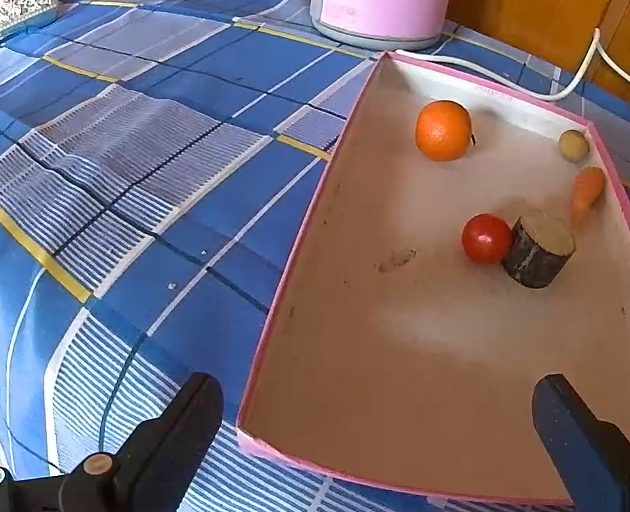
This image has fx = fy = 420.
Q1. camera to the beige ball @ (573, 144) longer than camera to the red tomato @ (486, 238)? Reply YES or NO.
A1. YES

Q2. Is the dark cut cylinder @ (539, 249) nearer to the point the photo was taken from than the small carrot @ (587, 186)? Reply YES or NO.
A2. YES

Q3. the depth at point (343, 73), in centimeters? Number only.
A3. 33.2

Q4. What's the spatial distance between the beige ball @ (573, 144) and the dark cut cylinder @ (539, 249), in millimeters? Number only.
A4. 156

